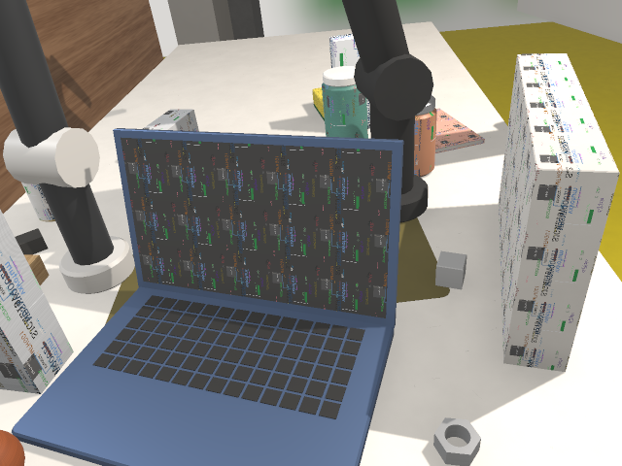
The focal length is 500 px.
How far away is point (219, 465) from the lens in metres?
0.41

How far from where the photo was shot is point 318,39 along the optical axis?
1659 millimetres

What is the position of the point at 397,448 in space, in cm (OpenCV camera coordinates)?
(7.3, 18.2, 42.6)

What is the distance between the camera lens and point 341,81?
82.8cm

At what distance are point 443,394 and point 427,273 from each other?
17.9cm

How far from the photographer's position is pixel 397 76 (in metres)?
0.60

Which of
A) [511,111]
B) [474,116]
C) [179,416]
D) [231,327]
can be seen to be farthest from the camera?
[474,116]

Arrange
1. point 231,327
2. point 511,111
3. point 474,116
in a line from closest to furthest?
point 231,327 < point 511,111 < point 474,116

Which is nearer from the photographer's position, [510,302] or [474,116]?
[510,302]

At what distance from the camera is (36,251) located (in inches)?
28.95

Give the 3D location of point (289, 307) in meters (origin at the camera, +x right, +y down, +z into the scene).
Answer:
(-0.024, 0.083, 0.562)

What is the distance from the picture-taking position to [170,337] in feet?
1.79

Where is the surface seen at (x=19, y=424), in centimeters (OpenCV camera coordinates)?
(-27.1, 17.9, 46.9)

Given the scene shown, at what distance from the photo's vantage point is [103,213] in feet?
2.68

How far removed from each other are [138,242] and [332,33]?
52.49 inches

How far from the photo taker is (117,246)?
666 mm

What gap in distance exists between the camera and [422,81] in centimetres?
60.9

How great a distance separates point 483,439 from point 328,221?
24.0 centimetres

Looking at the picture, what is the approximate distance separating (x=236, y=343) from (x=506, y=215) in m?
0.34

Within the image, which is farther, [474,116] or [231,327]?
[474,116]

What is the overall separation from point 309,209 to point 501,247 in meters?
0.26

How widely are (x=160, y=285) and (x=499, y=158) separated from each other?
0.58 metres

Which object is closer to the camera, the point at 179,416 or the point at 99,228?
the point at 179,416
